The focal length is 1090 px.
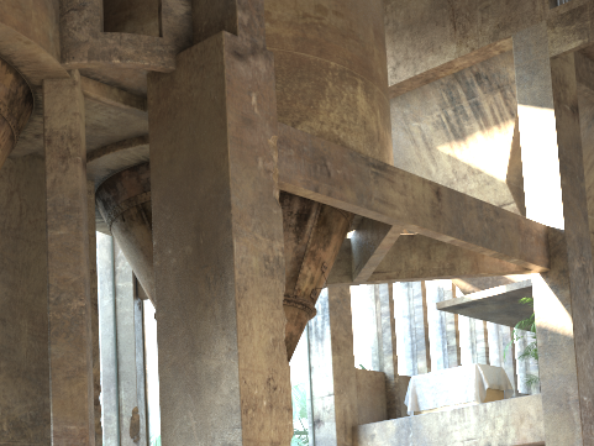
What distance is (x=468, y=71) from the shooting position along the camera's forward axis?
17.7 m

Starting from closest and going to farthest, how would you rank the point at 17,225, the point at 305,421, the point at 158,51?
1. the point at 158,51
2. the point at 17,225
3. the point at 305,421

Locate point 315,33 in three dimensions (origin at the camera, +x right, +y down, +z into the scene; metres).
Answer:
(0.24, -2.09, 12.93)

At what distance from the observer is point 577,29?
1589 centimetres

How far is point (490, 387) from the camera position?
1728 centimetres

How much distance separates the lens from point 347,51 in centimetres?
1320

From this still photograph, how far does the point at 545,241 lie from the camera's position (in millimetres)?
15383

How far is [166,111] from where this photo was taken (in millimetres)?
10699

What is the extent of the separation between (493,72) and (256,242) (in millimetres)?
8671

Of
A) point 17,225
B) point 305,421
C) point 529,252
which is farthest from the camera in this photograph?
point 305,421

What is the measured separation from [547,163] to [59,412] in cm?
861

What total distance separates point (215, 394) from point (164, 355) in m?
0.81

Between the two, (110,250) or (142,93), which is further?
(110,250)

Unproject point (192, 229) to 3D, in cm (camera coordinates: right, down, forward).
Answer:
(-94, 7, 1013)

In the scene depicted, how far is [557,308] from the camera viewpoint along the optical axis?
15.1 meters

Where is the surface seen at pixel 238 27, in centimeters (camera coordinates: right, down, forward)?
(-50, -172, 1047)

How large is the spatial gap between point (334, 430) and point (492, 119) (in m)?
5.63

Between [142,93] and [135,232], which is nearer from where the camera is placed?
[142,93]

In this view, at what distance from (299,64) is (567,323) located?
532 centimetres

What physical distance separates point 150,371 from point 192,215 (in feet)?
157

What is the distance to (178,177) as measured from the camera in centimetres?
1040

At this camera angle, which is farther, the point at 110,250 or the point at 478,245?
the point at 110,250

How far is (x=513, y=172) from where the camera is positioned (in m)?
18.1
